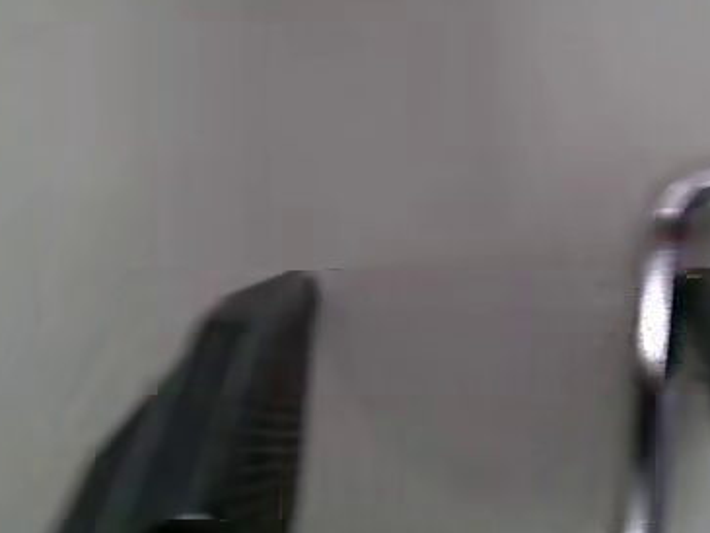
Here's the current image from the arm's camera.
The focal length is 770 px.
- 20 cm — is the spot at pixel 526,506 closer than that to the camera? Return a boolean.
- true
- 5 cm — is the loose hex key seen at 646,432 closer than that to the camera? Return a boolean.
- false
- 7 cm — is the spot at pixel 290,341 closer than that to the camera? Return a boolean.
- false
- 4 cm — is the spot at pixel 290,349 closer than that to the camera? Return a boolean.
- false
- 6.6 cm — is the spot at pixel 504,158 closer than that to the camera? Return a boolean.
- false
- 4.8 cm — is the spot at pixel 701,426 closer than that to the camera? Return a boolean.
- false
